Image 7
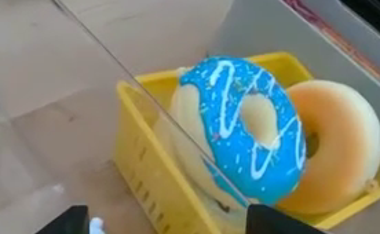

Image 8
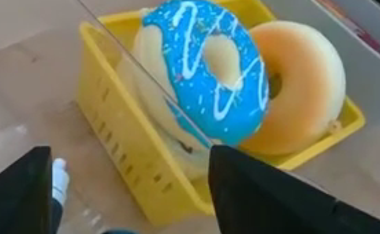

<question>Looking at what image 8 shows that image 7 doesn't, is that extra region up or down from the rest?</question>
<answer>down</answer>
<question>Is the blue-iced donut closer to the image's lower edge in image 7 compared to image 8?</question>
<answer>yes</answer>
